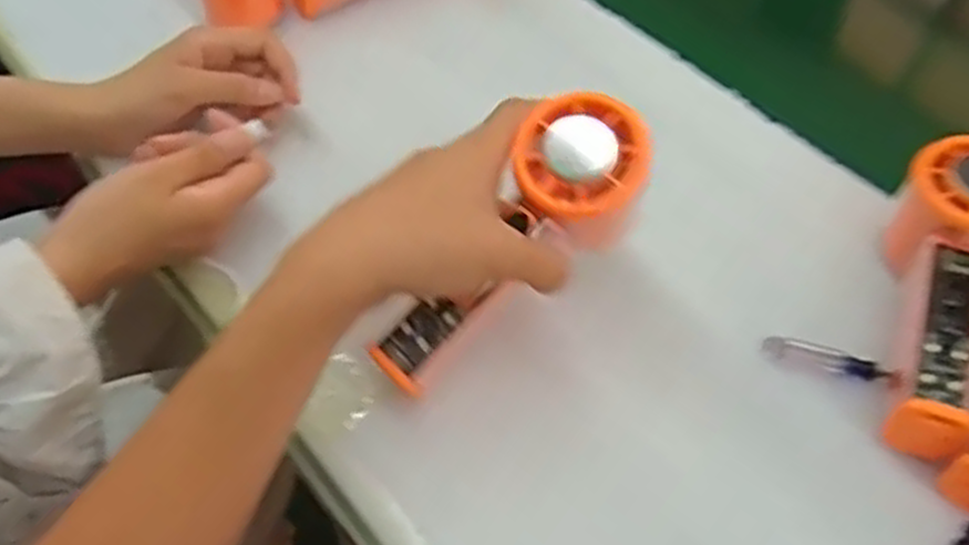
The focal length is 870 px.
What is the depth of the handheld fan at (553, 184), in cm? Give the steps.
Edges: (616, 98), (416, 396)
True size ≈ 15.9 cm
Size in pixels = √((616 − 416)² + (396 − 98)²) = 359 px
Depth = focal length × true size ÷ size in pixels = 870 × 15.9 ÷ 359 = 38.5 cm
